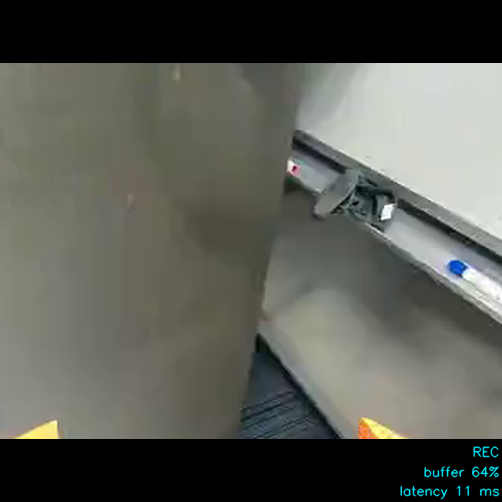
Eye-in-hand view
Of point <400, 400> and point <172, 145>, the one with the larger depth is point <400, 400>.
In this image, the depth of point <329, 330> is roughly 1173 mm.
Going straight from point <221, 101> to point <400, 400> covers 926 mm.
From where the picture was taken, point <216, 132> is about 273 mm away.
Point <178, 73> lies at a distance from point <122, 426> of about 259 mm.
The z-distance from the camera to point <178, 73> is 226 mm.
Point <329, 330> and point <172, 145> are 1017 mm apart.
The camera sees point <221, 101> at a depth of 266 mm.
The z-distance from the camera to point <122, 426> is 300 mm.
